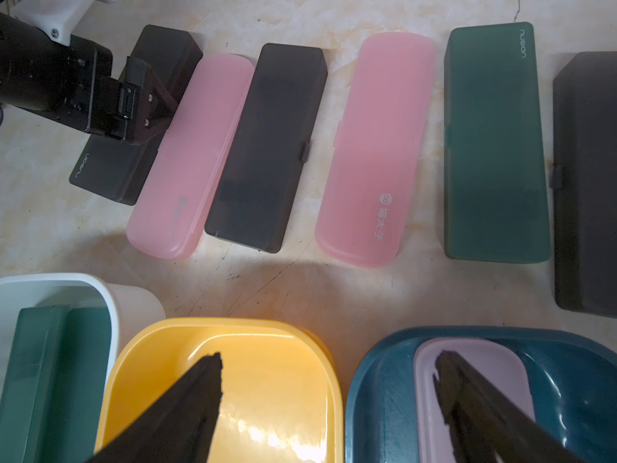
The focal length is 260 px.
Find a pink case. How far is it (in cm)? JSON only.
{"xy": [368, 190], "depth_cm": 23.6}
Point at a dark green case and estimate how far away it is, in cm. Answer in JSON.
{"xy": [497, 219], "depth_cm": 20.7}
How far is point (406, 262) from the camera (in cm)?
23.4
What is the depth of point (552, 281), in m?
0.21
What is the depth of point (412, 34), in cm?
26.7
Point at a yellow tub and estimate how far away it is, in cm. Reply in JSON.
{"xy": [281, 418], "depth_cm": 21.8}
